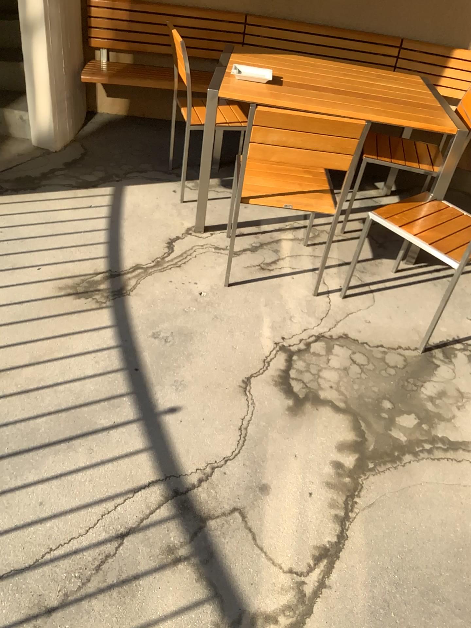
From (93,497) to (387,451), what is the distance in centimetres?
101

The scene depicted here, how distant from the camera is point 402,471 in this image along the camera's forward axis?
1.80 meters

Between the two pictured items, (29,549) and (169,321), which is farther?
(169,321)

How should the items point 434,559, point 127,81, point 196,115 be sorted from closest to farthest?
point 434,559, point 196,115, point 127,81

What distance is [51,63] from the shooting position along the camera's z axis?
3.08 meters

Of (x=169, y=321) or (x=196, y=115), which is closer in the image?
(x=169, y=321)

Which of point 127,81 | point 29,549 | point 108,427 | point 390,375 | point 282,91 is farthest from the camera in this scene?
point 127,81

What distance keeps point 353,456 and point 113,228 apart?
1692 mm

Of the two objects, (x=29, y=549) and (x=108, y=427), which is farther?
(x=108, y=427)

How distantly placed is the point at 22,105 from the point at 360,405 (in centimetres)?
313

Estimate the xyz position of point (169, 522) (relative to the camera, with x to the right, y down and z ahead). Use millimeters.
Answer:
(-197, 617, 1541)

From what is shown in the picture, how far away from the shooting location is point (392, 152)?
3088 mm

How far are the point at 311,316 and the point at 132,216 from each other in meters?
1.17

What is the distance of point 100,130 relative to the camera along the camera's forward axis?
371 centimetres

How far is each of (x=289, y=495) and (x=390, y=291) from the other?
52.4 inches

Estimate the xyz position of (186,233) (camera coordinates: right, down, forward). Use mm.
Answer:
(-269, -425, 2816)

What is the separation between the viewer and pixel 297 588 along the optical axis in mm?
1440

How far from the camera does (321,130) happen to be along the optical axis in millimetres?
1975

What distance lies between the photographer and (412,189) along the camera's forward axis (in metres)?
3.57

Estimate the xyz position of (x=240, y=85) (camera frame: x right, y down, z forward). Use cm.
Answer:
(2, -107, 247)

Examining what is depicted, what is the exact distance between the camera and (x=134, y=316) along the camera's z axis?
7.32 ft

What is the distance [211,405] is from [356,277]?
3.86ft

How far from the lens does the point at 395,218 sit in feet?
7.50
